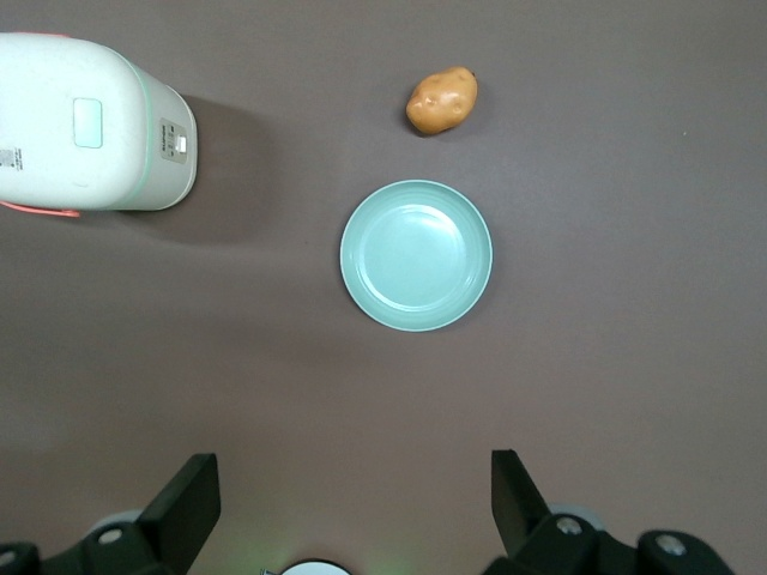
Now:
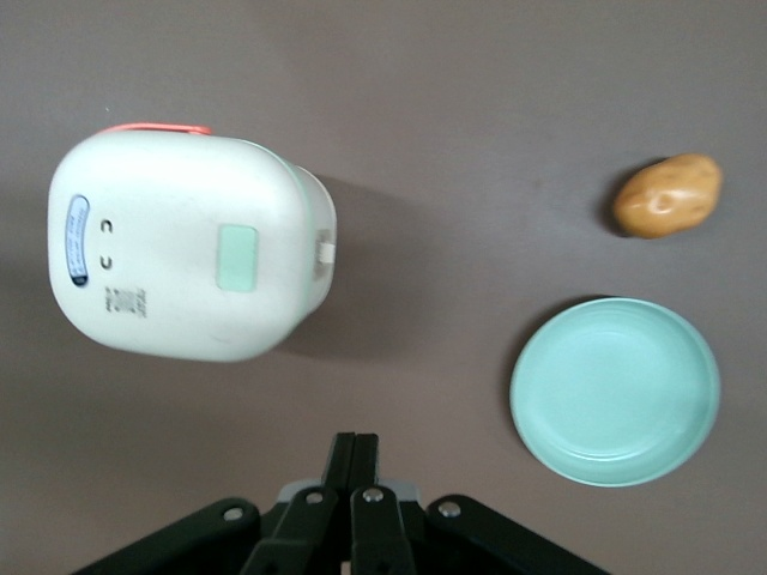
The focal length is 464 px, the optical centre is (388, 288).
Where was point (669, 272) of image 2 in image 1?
[457, 163]
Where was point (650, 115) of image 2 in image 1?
[433, 41]
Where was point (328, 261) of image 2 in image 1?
[182, 150]
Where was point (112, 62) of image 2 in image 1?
out of view
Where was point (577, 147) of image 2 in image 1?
[381, 68]
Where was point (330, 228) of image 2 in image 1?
[186, 127]
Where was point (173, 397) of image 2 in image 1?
[75, 282]
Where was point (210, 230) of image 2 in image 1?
[66, 102]
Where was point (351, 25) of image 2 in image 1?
out of view
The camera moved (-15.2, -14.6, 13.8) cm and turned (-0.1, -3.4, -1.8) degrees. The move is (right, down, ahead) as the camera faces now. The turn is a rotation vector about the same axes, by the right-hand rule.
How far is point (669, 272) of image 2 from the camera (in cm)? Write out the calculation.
Same point in image 1: (457, 163)
Lens distortion: small
Without the rotation = (457, 163) rotated by (0.1, 3.4, 1.8) degrees = (489, 163)
Parallax in x = 489 − 669 = -180 px
Pixels from centre = 489 − 388 = 101 px
Depth = (focal length × move right − pixels from centre × move ahead) / parallax = (464 × (-15.2) − 101 × 13.8) / (-180) = (-7052.8 − 1393.8) / (-180) = -8446.6 / (-180) = 46.9 cm
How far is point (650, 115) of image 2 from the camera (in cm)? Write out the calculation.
Same point in image 1: (433, 41)
Lens distortion: small
Without the rotation = (433, 41) rotated by (0.1, 3.4, 1.8) degrees = (469, 40)
Parallax in x = 469 − 650 = -181 px
Pixels from centre = 469 − 388 = 81 px
Depth = (focal length × move right − pixels from centre × move ahead) / parallax = (464 × (-15.2) − 81 × 13.8) / (-181) = (-7052.8 − 1117.8) / (-181) = -8170.6 / (-181) = 45.1 cm
